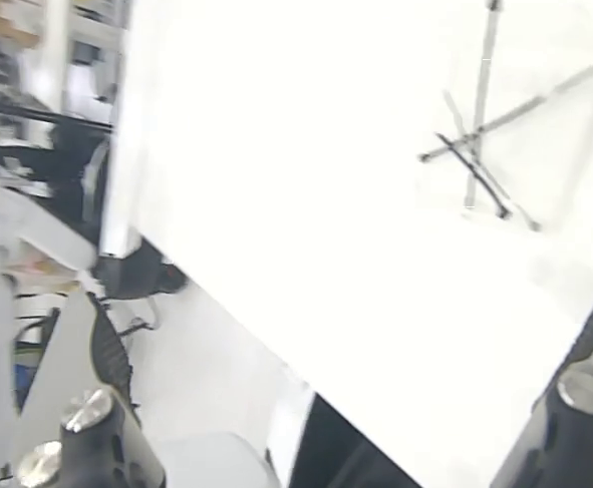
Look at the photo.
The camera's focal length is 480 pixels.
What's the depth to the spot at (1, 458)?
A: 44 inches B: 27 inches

B

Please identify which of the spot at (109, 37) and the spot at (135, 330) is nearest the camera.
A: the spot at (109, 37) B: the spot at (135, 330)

A

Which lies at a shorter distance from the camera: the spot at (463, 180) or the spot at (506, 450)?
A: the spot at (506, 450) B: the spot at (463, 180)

A

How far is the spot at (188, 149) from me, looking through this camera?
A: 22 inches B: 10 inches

A

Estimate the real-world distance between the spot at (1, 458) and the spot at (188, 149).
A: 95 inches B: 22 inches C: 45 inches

B

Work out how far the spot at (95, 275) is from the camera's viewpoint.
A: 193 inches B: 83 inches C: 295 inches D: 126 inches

B

